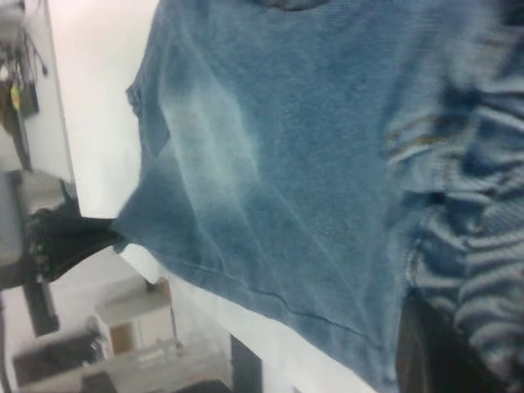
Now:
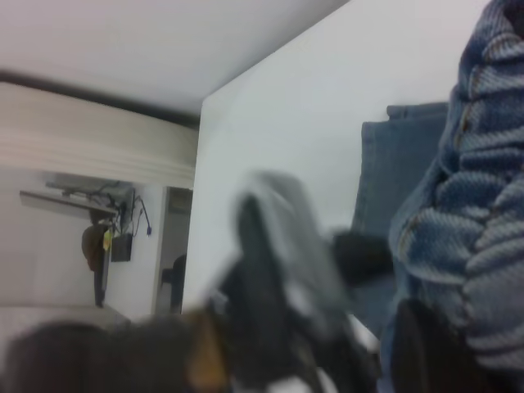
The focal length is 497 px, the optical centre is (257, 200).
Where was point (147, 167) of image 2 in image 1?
out of view
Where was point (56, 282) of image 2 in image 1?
out of view
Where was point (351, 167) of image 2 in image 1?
out of view
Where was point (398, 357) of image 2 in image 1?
on the gripper
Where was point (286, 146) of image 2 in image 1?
out of view
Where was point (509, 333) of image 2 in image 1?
on the gripper
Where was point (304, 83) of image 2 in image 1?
out of view
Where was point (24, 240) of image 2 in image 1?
out of view
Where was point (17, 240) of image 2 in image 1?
out of view
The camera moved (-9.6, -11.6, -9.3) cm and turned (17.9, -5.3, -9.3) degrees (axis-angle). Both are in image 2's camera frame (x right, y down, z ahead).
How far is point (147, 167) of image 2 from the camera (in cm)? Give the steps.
In image 1: out of view, so can't triangulate
Depth: about 106.0 cm
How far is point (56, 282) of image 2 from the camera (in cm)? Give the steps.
In image 1: out of view, so can't triangulate
Depth: about 300.0 cm
